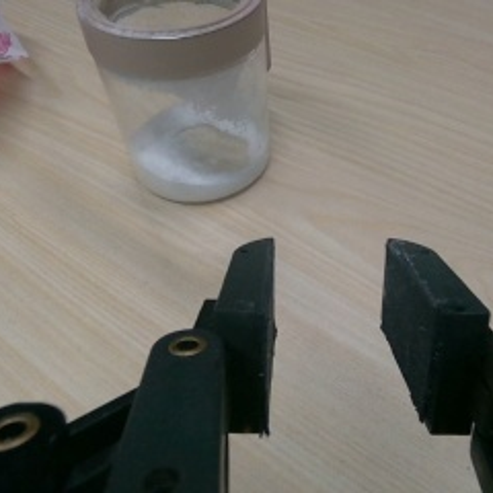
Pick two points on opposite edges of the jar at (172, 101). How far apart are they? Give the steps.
Physical size: about 7.5 cm
Edge pixels: (111, 101), (268, 101)
Apparent size = 268 - 111 = 157 px
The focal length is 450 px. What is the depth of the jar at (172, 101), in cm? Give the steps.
Distance from the camera = focal length * physical size / apparent size = 450 * 7.5 / 157 = 21.5 cm
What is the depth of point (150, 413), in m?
0.056
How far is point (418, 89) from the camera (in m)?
0.312
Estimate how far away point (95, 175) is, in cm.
25.6
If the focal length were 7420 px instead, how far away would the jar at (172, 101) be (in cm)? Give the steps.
Distance from the camera = focal length * physical size / apparent size = 7420 * 7.5 / 157 = 354.5 cm
